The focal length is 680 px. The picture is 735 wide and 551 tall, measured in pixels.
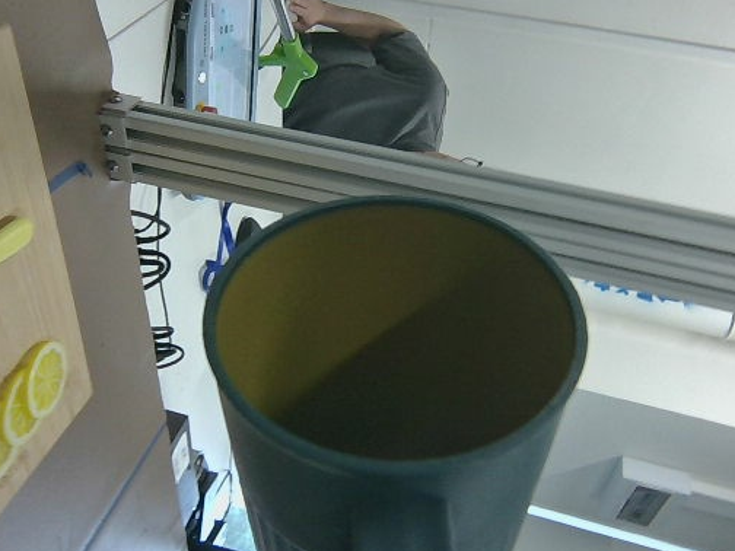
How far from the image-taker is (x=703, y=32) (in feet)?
7.330

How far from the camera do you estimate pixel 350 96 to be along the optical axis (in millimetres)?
1635

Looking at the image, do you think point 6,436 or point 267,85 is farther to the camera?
point 267,85

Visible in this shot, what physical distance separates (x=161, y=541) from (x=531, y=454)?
2.915 ft

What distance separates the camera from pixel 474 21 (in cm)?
238.9

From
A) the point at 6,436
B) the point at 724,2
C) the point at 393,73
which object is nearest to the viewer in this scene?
the point at 6,436

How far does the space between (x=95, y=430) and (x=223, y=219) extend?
0.540m

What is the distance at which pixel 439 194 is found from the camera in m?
0.497

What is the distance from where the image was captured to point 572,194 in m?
0.482

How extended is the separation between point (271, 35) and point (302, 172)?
2.306ft

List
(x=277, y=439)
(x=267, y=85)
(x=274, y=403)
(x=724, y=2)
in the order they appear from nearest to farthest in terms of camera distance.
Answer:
(x=277, y=439) → (x=274, y=403) → (x=267, y=85) → (x=724, y=2)

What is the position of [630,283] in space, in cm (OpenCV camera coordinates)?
(18.9, 0.6, 49.5)

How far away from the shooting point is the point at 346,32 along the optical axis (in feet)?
5.827

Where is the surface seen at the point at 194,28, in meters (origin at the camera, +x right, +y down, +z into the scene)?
(-0.214, -0.306, 0.827)

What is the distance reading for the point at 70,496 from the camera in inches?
24.70

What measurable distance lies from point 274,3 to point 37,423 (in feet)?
2.228

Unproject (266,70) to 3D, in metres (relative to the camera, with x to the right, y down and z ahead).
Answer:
(-0.171, -0.347, 1.135)

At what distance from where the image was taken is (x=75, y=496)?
0.634 m

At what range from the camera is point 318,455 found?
0.121 metres

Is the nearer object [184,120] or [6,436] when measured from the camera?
[6,436]

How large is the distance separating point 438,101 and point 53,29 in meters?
1.305

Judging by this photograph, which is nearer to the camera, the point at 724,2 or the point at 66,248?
the point at 66,248

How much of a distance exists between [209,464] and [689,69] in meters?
2.009
